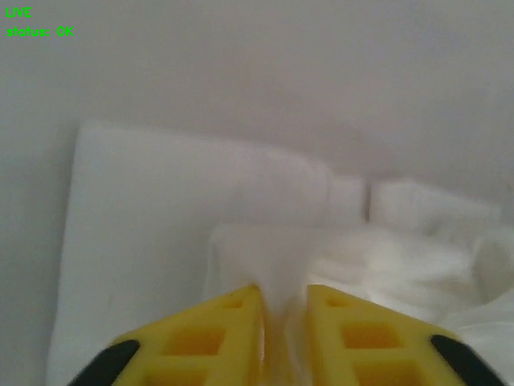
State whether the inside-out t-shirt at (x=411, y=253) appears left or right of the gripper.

Right.

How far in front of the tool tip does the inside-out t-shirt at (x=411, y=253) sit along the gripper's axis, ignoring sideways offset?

~76 millimetres.

